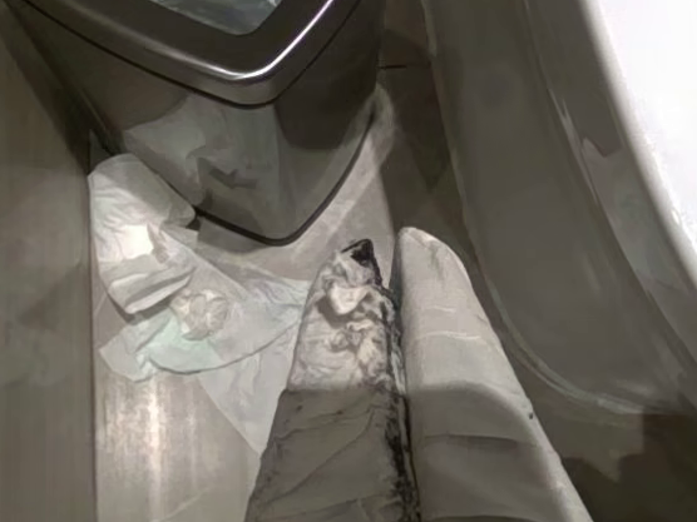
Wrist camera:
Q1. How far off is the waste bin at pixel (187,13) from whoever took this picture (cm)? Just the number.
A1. 47.2

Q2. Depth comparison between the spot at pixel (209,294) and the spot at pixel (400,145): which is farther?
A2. spot at pixel (400,145)

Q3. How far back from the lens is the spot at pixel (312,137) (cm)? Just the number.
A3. 59.2

